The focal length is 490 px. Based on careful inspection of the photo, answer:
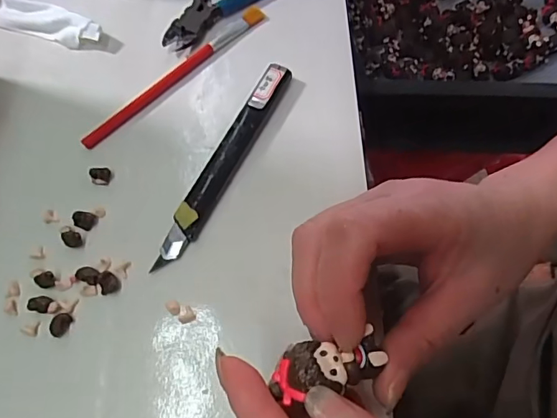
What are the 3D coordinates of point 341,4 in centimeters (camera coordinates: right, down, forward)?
(4.4, -14.0, 34.4)

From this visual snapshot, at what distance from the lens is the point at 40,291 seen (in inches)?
9.83

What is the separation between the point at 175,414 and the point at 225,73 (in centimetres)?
19.9

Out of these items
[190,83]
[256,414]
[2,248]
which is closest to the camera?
[256,414]

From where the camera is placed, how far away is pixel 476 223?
199 millimetres

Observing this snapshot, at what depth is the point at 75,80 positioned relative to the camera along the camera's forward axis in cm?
31.6

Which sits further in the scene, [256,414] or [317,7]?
[317,7]

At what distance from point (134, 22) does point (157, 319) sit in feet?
0.663

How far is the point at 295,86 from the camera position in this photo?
1.005 feet

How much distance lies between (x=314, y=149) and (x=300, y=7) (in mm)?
118

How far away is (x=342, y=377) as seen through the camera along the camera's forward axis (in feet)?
0.589

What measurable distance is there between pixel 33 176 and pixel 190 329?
0.129 metres

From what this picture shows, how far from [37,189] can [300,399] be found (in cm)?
19.4

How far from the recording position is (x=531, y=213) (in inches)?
8.64

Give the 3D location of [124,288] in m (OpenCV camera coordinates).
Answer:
(-0.078, 0.041, 0.252)

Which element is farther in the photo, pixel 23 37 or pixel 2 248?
pixel 23 37

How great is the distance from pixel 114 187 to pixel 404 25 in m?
0.578

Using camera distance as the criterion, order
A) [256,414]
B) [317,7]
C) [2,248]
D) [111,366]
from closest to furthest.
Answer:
[256,414], [111,366], [2,248], [317,7]

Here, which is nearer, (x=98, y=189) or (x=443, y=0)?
(x=98, y=189)

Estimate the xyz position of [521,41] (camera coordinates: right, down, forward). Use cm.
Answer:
(33.7, -23.1, 68.1)

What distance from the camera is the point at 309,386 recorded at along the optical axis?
6.75 inches

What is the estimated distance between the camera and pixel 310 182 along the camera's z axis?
27.2 cm

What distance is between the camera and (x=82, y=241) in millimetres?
264
